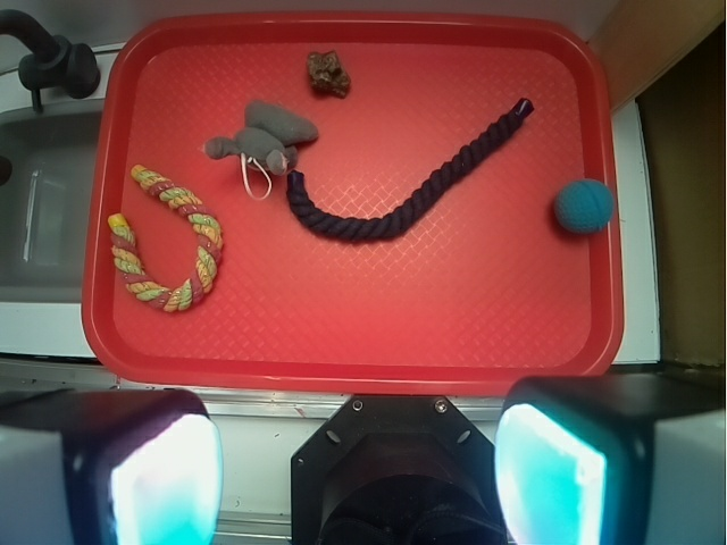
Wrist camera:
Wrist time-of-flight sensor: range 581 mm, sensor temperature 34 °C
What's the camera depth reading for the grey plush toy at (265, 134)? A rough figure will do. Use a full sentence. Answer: The estimated depth of the grey plush toy at (265, 134) from the camera is 264 millimetres.
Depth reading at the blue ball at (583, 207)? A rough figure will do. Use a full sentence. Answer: The camera depth at the blue ball at (583, 207) is 255 millimetres.
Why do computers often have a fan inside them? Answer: The fan moves air over the hot parts to keep them from overheating.
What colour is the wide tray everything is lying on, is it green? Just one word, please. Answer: Red
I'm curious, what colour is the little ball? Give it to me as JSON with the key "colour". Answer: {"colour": "blue"}
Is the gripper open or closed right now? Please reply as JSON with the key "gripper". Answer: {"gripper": "open"}
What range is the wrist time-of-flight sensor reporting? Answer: It reads 581 mm.
